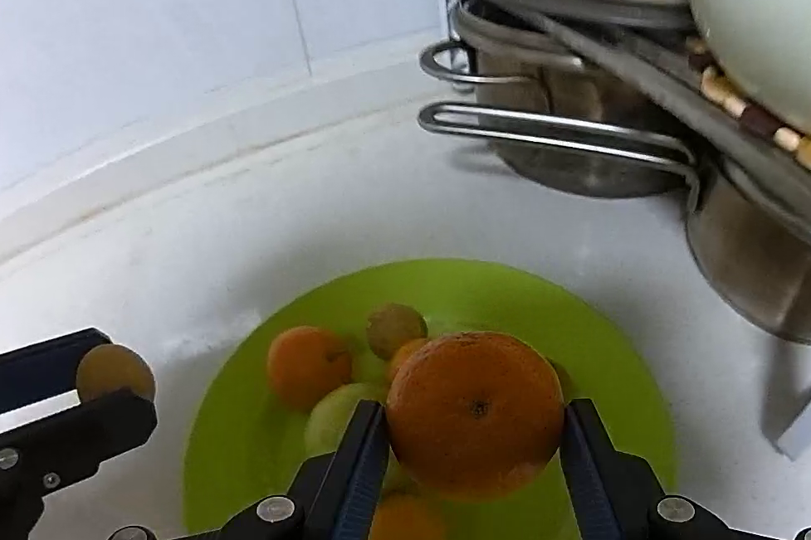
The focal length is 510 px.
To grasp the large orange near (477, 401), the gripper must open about 4 centimetres.
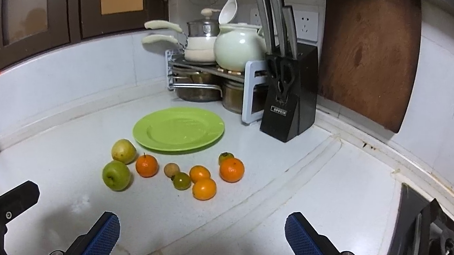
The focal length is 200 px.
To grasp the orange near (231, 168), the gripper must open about 4 centimetres.
